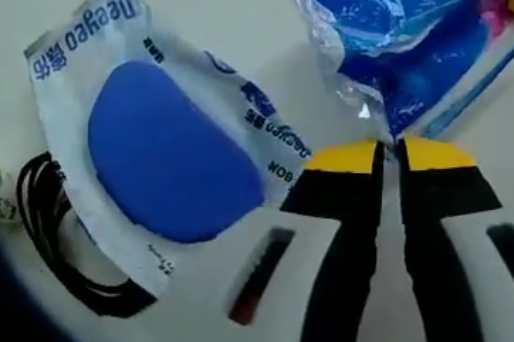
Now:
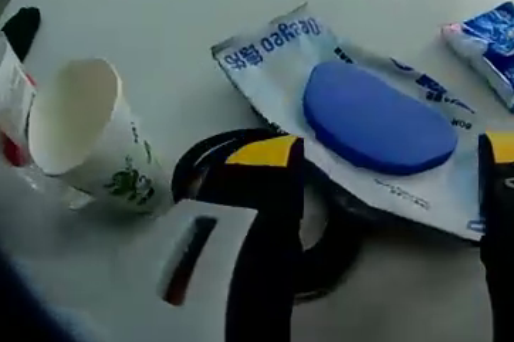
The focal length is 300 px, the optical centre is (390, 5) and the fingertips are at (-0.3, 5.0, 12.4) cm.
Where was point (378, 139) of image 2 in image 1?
[155, 190]
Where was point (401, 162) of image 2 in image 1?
[176, 228]
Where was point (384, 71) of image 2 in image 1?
[200, 74]
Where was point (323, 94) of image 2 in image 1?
[106, 116]
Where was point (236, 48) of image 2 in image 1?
[44, 50]
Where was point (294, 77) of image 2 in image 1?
[91, 85]
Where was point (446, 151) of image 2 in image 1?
[240, 217]
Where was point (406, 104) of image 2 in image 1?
[206, 135]
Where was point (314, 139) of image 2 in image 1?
[93, 178]
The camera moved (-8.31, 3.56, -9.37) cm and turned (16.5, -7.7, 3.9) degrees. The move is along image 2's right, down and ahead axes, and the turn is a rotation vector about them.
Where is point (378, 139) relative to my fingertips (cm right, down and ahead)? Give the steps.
Same point in image 1: (155, 190)
Lens distortion: too large to triangulate
Estimated depth ≈ 16.2 cm
Right of the camera ≈ -0.7 cm
Down from the camera ≈ 7.8 cm
From the fingertips = (right, down, depth) − fingertips = (-0.7, 7.8, 16.2) − (-0.3, 5.0, 12.4) = (-0.4, 2.8, 3.8) cm
Between the fingers? no
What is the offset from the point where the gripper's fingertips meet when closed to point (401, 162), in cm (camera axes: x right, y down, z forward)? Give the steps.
Same point in image 1: (176, 228)
Lens distortion: too large to triangulate
Estimated depth ≈ 15.0 cm
Right of the camera ≈ 0.6 cm
Down from the camera ≈ 8.7 cm
From the fingertips = (right, down, depth) − fingertips = (0.6, 8.7, 15.0) − (-0.3, 5.0, 12.4) = (0.9, 3.7, 2.6) cm
Between the fingers? no
